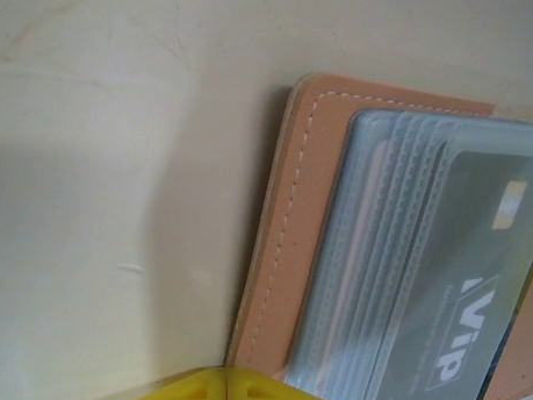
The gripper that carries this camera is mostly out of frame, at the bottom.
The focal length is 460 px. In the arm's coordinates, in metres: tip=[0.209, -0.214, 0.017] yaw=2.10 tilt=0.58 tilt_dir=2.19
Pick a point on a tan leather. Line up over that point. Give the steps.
Tan leather: at (299, 223)
Where the gripper would land: (223, 388)
Offset right in the image ≈ 0.012 m
Offset up in the image ≈ 0.036 m
Image right, in the arm's axes = (cos(yaw), sin(yaw)) = (cos(2.10), sin(2.10)) = (-0.505, 0.863)
Image up, in the arm's axes = (-sin(yaw), cos(yaw)) = (-0.863, -0.505)
Move = offset right · image right + offset up · image up = 0.012 · (-0.505, 0.863) + 0.036 · (-0.863, -0.505) = (-0.037, -0.008) m
Target = tip + move = (0.209, -0.214) + (-0.037, -0.008) = (0.172, -0.222) m
Length of the move = √((-0.037)² + (-0.008)²) = 0.038 m
Lined up before moving (within 0.02 m)? 0.038 ≥ 0.02, so no
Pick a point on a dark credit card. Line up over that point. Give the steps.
Dark credit card: at (484, 284)
Where the gripper would land: (223, 388)
Offset right in the image ≈ 0.062 m
Offset up in the image ≈ 0.011 m
Image right, in the arm's axes = (cos(yaw), sin(yaw)) = (cos(2.10), sin(2.10)) = (-0.505, 0.863)
Image up, in the arm's axes = (-sin(yaw), cos(yaw)) = (-0.863, -0.505)
Move = offset right · image right + offset up · image up = 0.062 · (-0.505, 0.863) + 0.011 · (-0.863, -0.505) = (-0.041, 0.048) m
Target = tip + move = (0.209, -0.214) + (-0.041, 0.048) = (0.168, -0.166) m
Length of the move = √((-0.041)² + 0.048²) = 0.063 m
Lined up before moving (within 0.02 m)? 0.063 ≥ 0.02, so no
